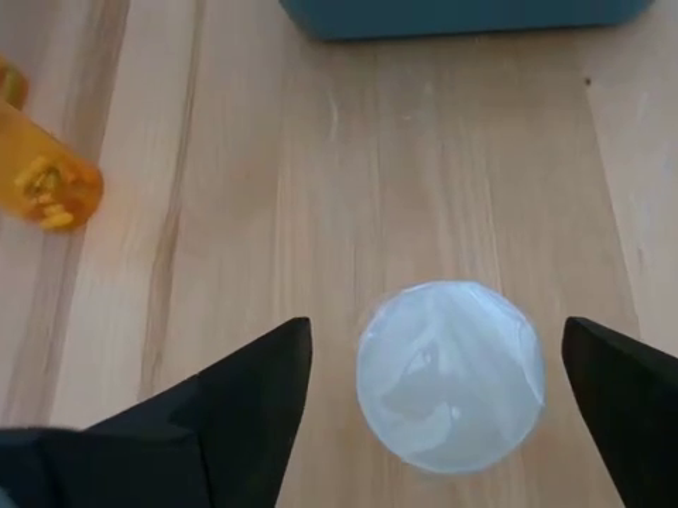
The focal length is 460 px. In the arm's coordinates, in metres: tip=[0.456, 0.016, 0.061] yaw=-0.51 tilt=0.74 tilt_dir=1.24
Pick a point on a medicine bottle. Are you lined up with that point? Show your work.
Medicine bottle: pixel (449, 374)
Spot straight below the gripper: (435, 333)
Offset right in the image ≈ 0.002 m
Offset up in the image ≈ -0.010 m
Image right, in the arm's axes = (cos(yaw), sin(yaw)) = (cos(-0.51), sin(-0.51)) = (0.873, -0.488)
Image up, in the arm's axes = (-sin(yaw), cos(yaw)) = (0.488, 0.873)
Move = offset right × image right + offset up × image up = 0.002 × (0.873, -0.488) + (-0.010) × (0.488, 0.873) = (-0.003, -0.010) m
New position = tip + move = (0.456, 0.016) + (-0.003, -0.010) = (0.453, 0.006) m
Distance to move = √((-0.003)² + (-0.010)²) = 0.010 m
Lined up (within 0.02 m)? 0.010 < 0.02, so yes
